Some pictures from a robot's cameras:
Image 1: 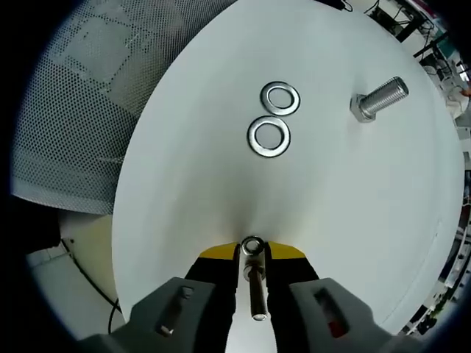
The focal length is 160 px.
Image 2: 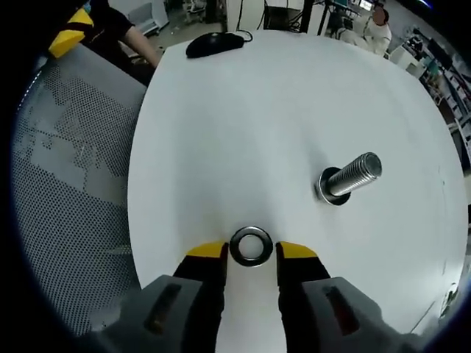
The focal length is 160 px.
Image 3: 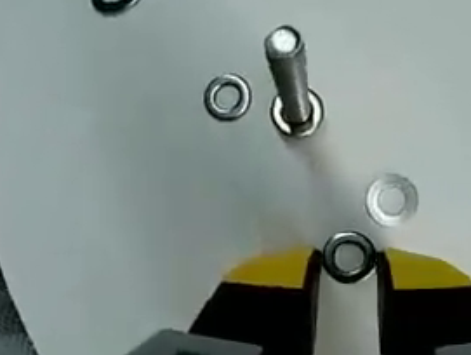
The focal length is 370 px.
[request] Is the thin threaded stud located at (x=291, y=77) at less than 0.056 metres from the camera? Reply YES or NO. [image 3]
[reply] NO
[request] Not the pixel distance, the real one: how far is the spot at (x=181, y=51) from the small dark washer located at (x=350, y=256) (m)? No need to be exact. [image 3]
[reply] Roughly 0.11 metres.
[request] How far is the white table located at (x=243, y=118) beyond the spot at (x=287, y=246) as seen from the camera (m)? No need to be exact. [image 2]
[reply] About 0.07 metres.
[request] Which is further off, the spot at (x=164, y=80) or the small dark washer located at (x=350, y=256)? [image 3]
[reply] The spot at (x=164, y=80), it's more distant.
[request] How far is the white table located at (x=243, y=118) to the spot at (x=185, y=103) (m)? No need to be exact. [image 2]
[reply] Looks like 0.08 metres.
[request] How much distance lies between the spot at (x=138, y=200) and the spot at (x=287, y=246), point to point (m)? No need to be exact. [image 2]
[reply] Straight line: 0.15 metres.
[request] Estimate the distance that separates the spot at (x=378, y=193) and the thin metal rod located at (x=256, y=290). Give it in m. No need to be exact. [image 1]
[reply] 0.15 metres
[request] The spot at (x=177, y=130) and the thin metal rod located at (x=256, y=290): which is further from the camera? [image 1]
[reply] I think the spot at (x=177, y=130).
